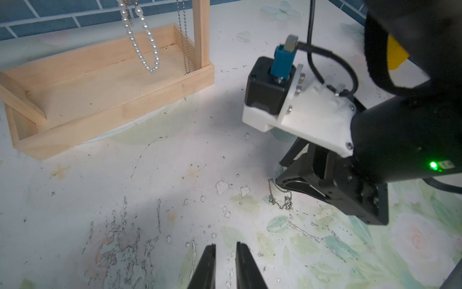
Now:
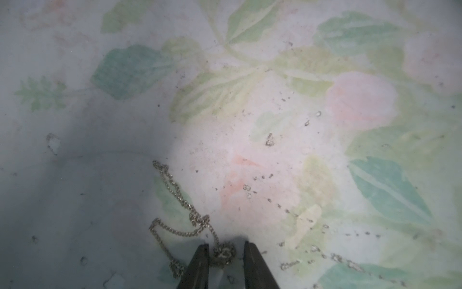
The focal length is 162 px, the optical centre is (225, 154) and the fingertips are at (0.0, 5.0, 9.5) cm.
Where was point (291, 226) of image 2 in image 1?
[319, 211]
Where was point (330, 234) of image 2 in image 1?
[333, 223]
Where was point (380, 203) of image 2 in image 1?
[354, 223]
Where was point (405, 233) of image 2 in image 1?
[361, 240]
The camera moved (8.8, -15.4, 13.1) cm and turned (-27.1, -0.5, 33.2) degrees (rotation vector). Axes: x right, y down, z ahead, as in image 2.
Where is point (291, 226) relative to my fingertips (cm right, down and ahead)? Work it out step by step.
In image 1: (319, 211)
Lens distortion: small
With the camera's turn undone = (319, 211) rotated by (27.1, 0.5, -33.2) degrees = (318, 73)
Disparity in y = 73 - 226 = -153 px
Pixels from centre = 73 - 154 = -81 px
Depth = (focal length × move down - pixels from centre × move ahead) / disparity = (162 × (-15.4) - (-81) × 13.1) / (-153) = (-2494.8 - (-1061.1)) / (-153) = -1433.7 / (-153) = 9.4 cm
Right of the camera ≈ 3.8 cm
Down from the camera ≈ 3.9 cm
From the fingertips = (right, down, depth) - fingertips = (3.8, 3.9, 9.4) - (0.0, 5.0, 9.5) = (3.8, -1.1, -0.1) cm
Between the fingers? maybe
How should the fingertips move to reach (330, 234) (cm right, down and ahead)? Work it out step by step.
In image 1: (333, 223)
Lens distortion: small
With the camera's turn undone = (333, 223) rotated by (27.1, 0.5, -33.2) degrees = (334, 76)
Disparity in y = 76 - 234 = -158 px
Pixels from centre = 76 - 154 = -78 px
Depth = (focal length × move down - pixels from centre × move ahead) / disparity = (162 × (-15.4) - (-78) × 13.1) / (-158) = (-2494.8 - (-1021.8)) / (-158) = -1473 / (-158) = 9.3 cm
Right of the camera ≈ 6.0 cm
Down from the camera ≈ 4.3 cm
From the fingertips = (right, down, depth) - fingertips = (6.0, 4.3, 9.3) - (0.0, 5.0, 9.5) = (6.0, -0.7, -0.2) cm
Between the fingers? no
